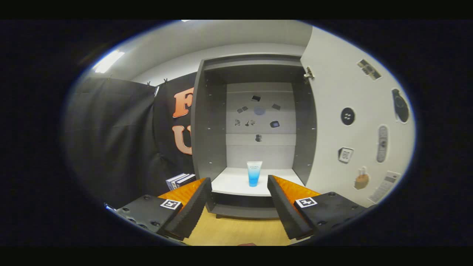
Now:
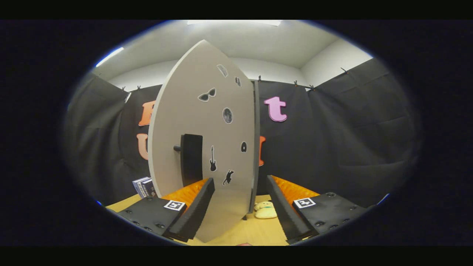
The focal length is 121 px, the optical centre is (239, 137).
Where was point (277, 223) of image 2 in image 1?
hidden
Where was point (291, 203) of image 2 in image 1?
on the gripper
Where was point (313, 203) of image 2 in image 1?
on the gripper
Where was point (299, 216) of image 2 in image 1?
on the gripper
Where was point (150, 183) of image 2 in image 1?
[188, 179]
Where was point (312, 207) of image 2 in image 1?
on the gripper
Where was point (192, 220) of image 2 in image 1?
on the gripper
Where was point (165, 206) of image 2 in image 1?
on the gripper
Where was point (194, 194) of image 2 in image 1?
on the gripper
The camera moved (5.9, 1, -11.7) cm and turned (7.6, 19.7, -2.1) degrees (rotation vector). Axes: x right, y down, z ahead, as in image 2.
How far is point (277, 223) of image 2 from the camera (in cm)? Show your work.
Match in image 1: hidden, so can't triangulate
Depth by eye ≈ 53.5 cm
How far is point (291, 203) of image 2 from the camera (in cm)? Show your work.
Match in image 1: it moves with the camera, so can't triangulate
Depth by eye ≈ 8.5 cm
